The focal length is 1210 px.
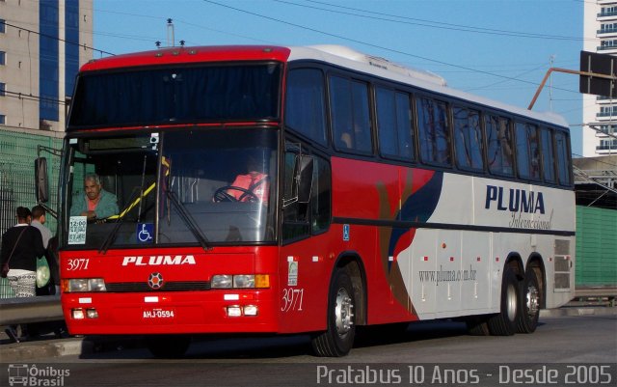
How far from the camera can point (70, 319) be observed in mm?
13258

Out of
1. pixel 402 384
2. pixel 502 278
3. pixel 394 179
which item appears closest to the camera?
pixel 402 384

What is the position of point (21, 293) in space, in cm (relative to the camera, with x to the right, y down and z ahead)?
(-407, 142, 1719)

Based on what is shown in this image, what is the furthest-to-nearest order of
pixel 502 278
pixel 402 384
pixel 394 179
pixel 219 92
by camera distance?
pixel 502 278
pixel 394 179
pixel 219 92
pixel 402 384

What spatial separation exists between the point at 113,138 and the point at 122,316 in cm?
194

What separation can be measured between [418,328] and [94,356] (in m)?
9.00

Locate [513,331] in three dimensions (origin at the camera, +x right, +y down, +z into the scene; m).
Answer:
(3.44, 2.32, 20.34)

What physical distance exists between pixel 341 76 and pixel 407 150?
2.14 meters

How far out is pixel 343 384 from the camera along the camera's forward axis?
11.0 metres

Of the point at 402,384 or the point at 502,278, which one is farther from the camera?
the point at 502,278

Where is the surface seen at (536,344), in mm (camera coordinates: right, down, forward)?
(3286, 2167, 17438)

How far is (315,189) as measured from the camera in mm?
13891

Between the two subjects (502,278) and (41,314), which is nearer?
(41,314)

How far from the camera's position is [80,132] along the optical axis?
1342cm

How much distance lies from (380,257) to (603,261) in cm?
2292

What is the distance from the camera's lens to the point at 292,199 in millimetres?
13008

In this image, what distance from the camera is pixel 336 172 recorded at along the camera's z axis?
14.4 m

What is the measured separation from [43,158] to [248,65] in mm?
2467

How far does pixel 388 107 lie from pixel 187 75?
3700 mm

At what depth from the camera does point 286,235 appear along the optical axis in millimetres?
12953

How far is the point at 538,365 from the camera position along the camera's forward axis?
43.8ft

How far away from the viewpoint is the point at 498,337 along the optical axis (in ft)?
65.5

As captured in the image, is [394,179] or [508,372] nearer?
[508,372]
